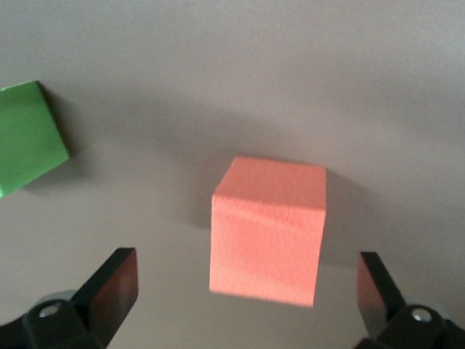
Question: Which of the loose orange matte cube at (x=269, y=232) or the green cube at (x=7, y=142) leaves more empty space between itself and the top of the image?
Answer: the loose orange matte cube

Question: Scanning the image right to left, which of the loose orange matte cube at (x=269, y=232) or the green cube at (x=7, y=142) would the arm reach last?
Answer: the green cube

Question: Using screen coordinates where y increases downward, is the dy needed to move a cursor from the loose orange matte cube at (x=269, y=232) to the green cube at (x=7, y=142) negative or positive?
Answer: negative

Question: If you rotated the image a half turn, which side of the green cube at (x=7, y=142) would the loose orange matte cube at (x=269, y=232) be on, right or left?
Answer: left

